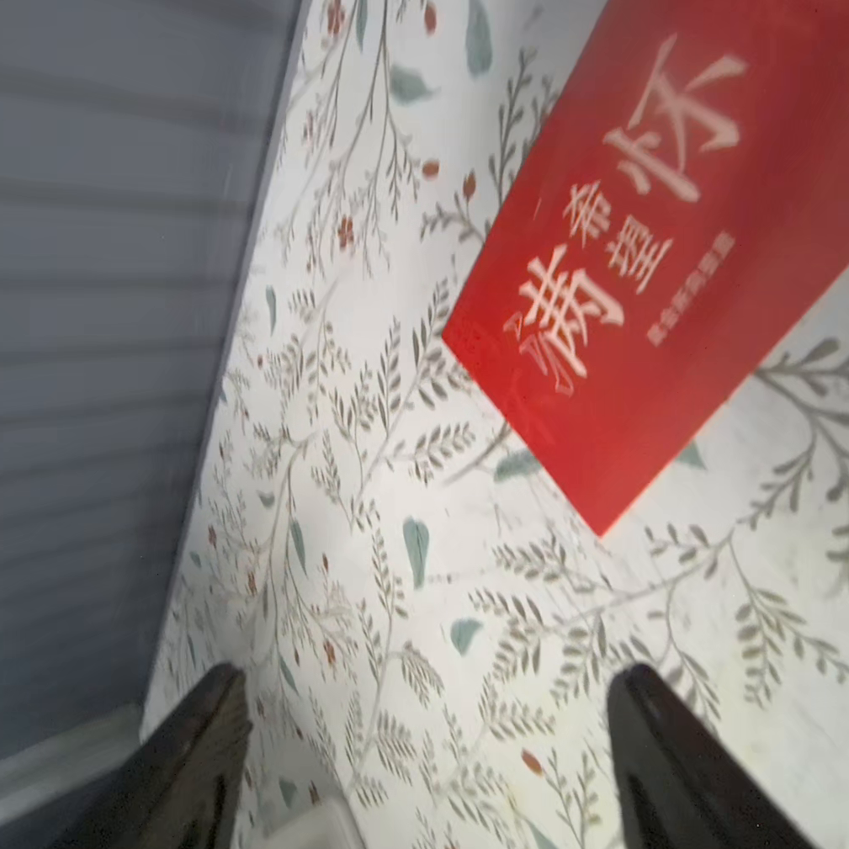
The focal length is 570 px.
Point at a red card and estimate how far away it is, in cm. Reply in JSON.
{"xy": [772, 92], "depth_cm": 12.8}
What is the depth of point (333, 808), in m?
0.335
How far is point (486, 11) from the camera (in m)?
0.194
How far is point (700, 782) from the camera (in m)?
0.067
